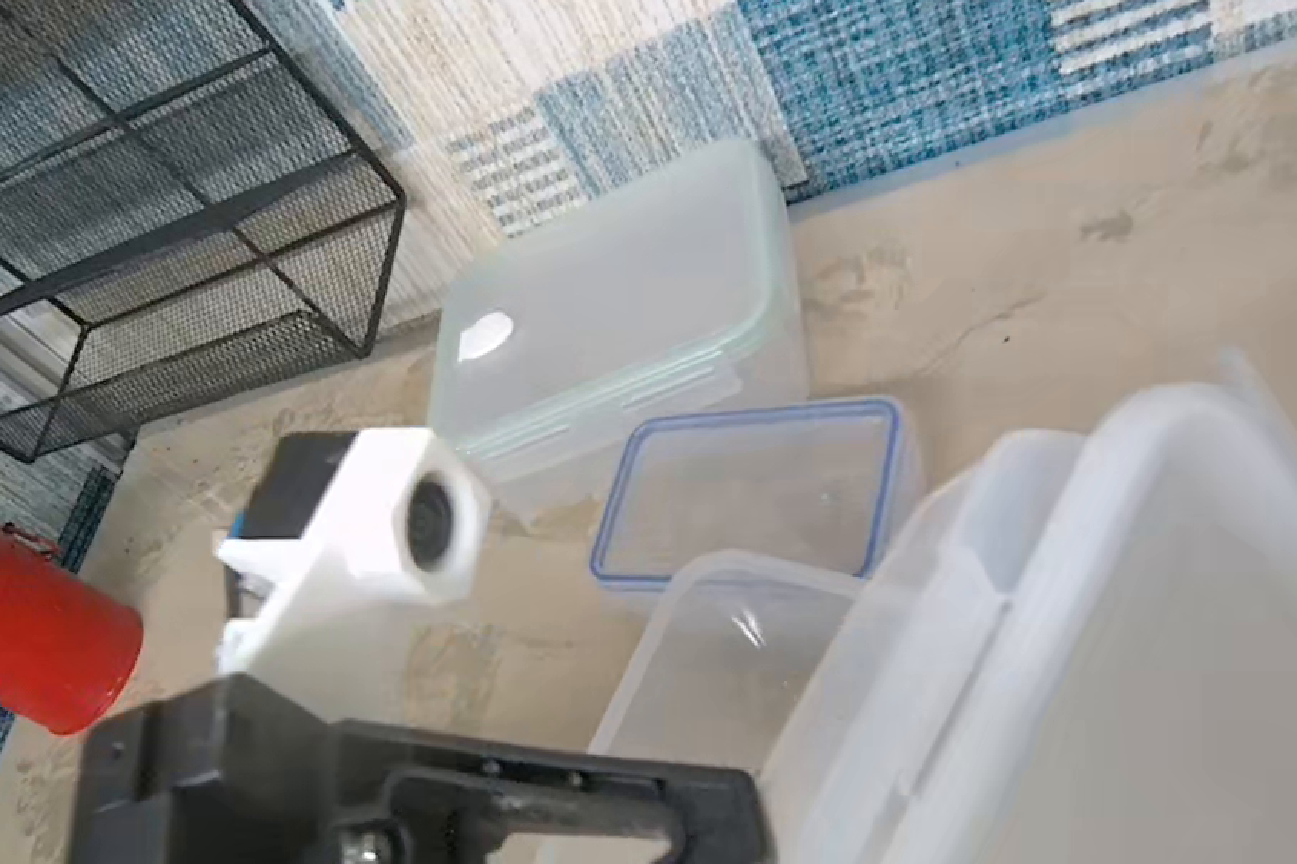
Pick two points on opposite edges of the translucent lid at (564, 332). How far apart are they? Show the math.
Actual size ≈ 20.1 cm
Opposite edges: (432, 398), (786, 224)
Size in pixels = √((786 − 432)² + (398 − 224)²) = 394 px
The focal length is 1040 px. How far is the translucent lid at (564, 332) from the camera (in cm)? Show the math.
Distance from the camera = focal length × actual size ÷ size in pixels = 1040 × 20.1 ÷ 394 = 53.1 cm
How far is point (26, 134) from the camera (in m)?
0.687
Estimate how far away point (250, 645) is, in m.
0.205
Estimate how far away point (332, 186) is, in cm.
65.7
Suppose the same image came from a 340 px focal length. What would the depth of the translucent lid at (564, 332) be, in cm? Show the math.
Distance from the camera = focal length × actual size ÷ size in pixels = 340 × 20.1 ÷ 394 = 17.3 cm
